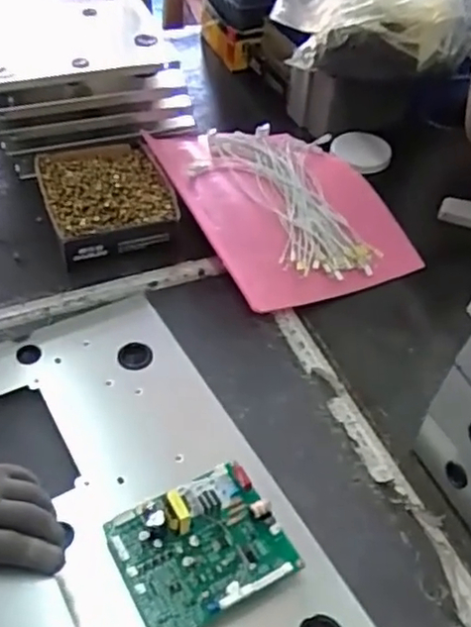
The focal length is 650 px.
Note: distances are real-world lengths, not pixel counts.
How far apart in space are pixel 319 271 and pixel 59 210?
38.8cm

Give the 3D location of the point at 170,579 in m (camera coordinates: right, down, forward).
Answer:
(-0.059, 0.240, 0.569)

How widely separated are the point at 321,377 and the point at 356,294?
0.500ft

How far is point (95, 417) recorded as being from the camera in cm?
72.0

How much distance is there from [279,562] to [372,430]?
0.217 meters

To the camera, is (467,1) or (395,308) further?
(467,1)

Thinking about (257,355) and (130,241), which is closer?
(257,355)

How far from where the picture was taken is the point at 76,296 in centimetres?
87.0

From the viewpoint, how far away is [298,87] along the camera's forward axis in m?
1.104

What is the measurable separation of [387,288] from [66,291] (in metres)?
0.434

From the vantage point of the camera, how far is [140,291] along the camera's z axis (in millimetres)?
875

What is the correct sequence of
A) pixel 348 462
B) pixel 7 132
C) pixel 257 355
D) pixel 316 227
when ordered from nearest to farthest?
pixel 348 462 → pixel 257 355 → pixel 316 227 → pixel 7 132

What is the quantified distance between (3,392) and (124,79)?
1.761ft

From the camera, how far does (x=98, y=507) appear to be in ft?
2.100

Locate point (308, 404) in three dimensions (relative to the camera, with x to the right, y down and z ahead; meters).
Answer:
(0.085, 0.106, 0.748)

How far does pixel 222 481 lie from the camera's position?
25.09 inches

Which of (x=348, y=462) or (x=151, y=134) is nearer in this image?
(x=348, y=462)

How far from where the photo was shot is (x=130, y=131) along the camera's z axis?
1042 mm

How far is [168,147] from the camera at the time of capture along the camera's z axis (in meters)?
1.035

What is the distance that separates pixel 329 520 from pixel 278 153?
22.41 inches

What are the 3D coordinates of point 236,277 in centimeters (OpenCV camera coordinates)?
(0.1, -4.7, 86.2)

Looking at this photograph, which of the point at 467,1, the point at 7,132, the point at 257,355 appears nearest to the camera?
the point at 257,355

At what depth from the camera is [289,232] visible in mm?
893
